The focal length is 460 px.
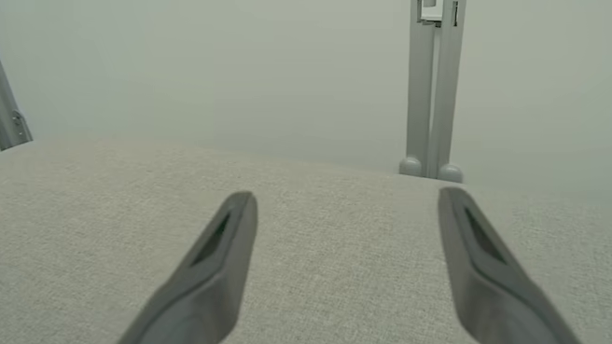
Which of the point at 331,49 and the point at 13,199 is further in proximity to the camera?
the point at 331,49

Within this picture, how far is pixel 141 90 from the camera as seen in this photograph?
97.9cm

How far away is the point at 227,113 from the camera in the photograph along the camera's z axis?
0.913 meters

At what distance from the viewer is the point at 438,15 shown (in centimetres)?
66.2

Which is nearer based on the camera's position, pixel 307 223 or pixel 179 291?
pixel 179 291

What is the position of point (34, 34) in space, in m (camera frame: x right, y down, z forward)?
(-0.595, -0.301, 1.031)

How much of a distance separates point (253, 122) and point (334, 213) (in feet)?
1.675

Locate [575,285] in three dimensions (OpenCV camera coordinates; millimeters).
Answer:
(193, 82, 319)

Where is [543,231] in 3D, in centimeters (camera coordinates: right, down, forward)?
(20.2, 5.1, 38.0)

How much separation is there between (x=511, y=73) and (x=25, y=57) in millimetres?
1038

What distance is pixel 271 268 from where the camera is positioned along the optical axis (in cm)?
35.4

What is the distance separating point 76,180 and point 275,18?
0.422 meters

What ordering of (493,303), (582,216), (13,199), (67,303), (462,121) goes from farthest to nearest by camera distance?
(462,121)
(13,199)
(582,216)
(67,303)
(493,303)

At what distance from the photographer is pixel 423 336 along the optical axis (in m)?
0.289

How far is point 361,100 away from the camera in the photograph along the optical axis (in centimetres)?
78.3

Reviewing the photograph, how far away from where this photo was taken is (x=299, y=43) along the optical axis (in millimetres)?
779

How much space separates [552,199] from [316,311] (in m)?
0.267

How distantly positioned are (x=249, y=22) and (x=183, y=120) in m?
0.274

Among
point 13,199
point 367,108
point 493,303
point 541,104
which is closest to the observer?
point 493,303

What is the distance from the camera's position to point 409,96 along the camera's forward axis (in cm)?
74.4

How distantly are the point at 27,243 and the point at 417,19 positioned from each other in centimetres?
57.1

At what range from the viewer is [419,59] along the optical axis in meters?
0.709

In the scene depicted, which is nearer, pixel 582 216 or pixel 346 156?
pixel 582 216
